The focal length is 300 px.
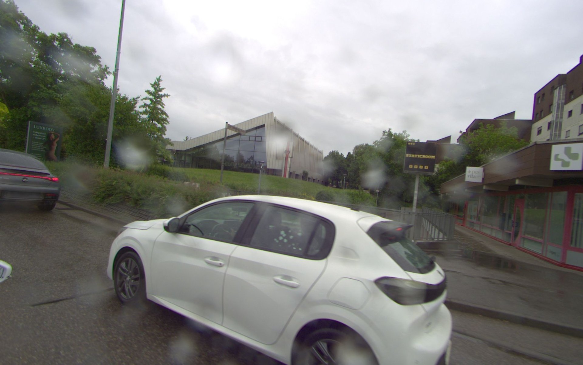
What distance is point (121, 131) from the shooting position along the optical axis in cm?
1417

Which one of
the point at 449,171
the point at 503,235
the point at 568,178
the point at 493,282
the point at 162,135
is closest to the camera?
the point at 493,282

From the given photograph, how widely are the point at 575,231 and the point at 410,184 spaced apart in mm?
36430

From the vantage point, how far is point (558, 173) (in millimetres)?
9638

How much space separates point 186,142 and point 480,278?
233ft

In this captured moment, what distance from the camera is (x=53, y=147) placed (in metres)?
15.9

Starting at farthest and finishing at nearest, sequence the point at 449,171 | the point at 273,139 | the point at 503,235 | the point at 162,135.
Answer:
1. the point at 273,139
2. the point at 449,171
3. the point at 162,135
4. the point at 503,235

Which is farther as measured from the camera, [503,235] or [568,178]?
[503,235]

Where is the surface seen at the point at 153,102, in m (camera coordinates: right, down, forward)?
(-14.44, -8.77, 30.97)

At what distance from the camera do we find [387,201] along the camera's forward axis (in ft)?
156

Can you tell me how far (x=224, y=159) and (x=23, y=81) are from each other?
1806 centimetres

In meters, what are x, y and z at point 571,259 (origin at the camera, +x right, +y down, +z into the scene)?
(9.33, 2.22, 10.02)

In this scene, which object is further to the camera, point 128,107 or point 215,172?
point 215,172

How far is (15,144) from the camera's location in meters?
17.5

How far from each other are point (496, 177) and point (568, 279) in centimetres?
719

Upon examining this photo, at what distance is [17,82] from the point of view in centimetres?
1833

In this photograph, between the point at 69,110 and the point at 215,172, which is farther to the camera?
the point at 215,172

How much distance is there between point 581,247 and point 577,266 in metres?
1.69

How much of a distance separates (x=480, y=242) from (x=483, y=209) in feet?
24.6

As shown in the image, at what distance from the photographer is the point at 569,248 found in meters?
10.1

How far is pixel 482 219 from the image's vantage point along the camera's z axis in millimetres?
21178

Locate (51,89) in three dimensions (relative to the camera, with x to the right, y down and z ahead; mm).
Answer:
(-14319, -5758, 17781)

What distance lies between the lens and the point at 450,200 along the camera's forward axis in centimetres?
3652
